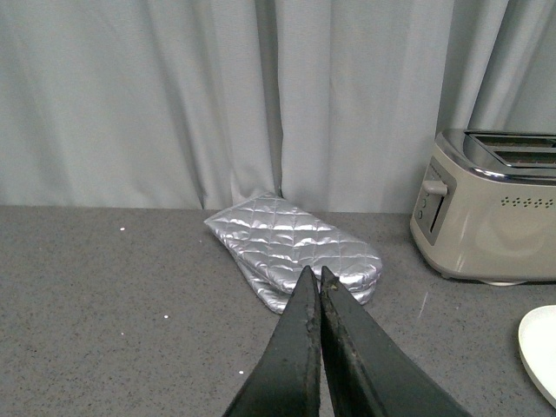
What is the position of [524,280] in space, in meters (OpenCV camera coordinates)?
(0.364, 0.099, 0.507)

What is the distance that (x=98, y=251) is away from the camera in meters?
0.555

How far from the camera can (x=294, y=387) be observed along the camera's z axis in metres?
0.059

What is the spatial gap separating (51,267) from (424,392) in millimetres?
591

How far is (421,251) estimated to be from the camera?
0.548 m

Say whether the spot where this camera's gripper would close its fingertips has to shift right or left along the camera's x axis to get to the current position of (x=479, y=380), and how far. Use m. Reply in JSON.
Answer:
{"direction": "right", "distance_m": 0.216}

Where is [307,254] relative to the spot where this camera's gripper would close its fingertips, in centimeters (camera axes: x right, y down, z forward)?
(3.4, 4.1, 40.5)

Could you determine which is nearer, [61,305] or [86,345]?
[86,345]

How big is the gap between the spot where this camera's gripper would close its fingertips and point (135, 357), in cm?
37.2

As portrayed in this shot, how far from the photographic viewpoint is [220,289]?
1.615 ft

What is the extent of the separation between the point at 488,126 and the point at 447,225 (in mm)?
230

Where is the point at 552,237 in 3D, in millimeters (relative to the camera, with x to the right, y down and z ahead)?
(361, 32, 451)

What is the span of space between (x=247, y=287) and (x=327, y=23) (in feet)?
1.273

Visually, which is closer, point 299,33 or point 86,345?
point 86,345

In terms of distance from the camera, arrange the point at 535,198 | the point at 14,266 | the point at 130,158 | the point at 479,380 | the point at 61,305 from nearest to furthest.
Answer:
the point at 479,380 < the point at 535,198 < the point at 61,305 < the point at 14,266 < the point at 130,158

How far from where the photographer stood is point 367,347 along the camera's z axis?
0.068 metres

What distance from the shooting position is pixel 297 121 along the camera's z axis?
55.3cm

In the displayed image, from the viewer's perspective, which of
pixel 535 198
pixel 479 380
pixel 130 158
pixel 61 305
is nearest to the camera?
pixel 479 380

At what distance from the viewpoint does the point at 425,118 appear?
22.52 inches

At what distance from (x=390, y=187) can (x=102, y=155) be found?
52.7cm

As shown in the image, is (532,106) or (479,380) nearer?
(479,380)

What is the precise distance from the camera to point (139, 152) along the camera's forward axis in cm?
60.8

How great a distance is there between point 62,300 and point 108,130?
0.286m

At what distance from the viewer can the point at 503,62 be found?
532 millimetres

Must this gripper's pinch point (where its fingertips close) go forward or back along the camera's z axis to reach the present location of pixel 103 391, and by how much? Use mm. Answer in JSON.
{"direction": "forward", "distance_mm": 258}

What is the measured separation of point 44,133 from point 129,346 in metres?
0.414

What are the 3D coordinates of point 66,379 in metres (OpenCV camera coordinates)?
(-0.227, 0.179, 0.370)
